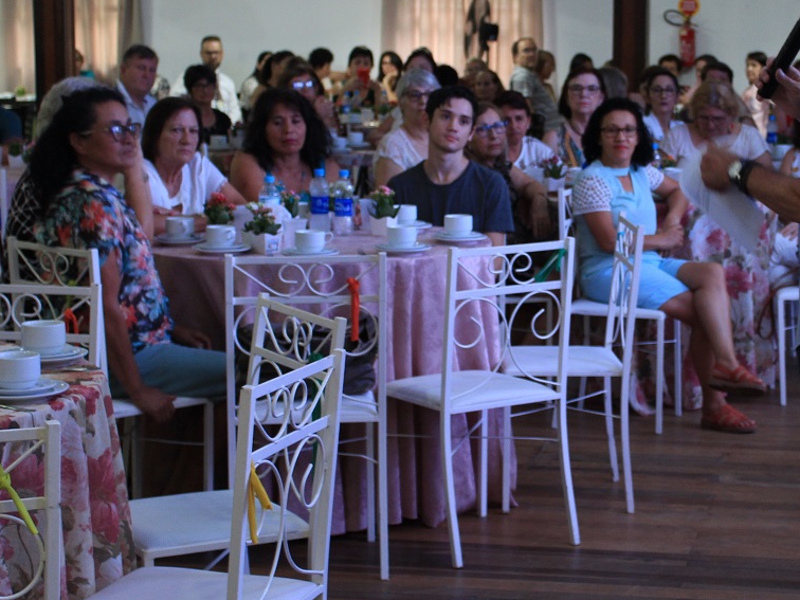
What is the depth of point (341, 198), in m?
4.24
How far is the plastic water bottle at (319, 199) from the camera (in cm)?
418.8
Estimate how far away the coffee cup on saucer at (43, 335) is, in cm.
246.9
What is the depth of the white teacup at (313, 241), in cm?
370.1
